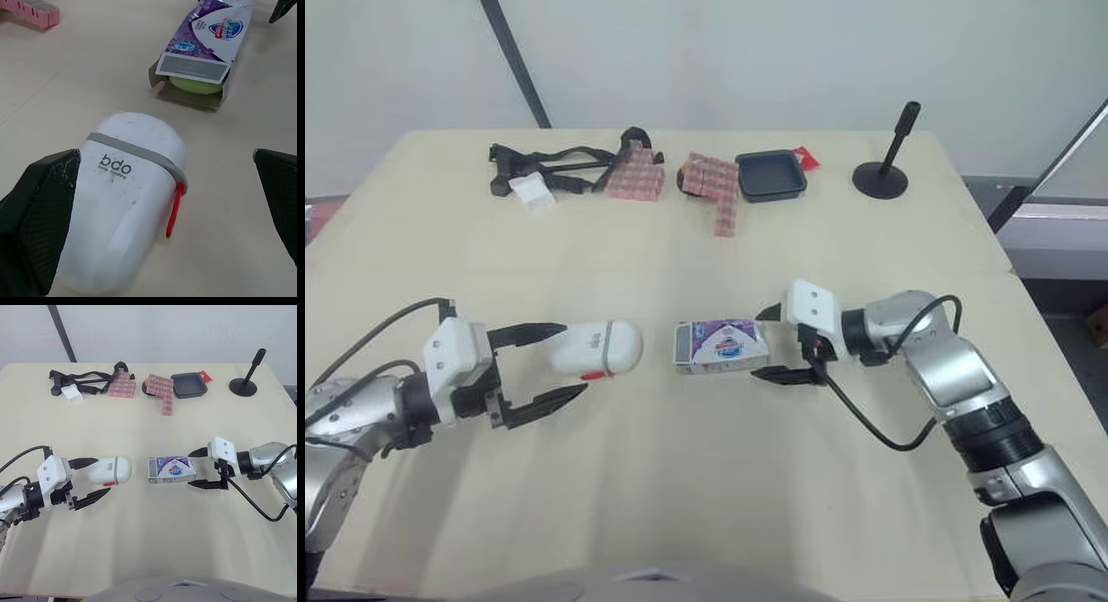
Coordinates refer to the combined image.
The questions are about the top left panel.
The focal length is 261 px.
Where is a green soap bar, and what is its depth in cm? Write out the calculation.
Pixel: (196, 84)
Edges: (172, 83), (220, 90)
Apparent span = √((220 - 172)² + (90 - 83)²) = 49 px
Real span ≈ 4.2 cm
Depth = focal length × real span / apparent span = 261 × 4.2 / 49 = 22.4 cm
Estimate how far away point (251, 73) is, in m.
0.25
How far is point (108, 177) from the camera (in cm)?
14.4
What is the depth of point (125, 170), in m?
0.14
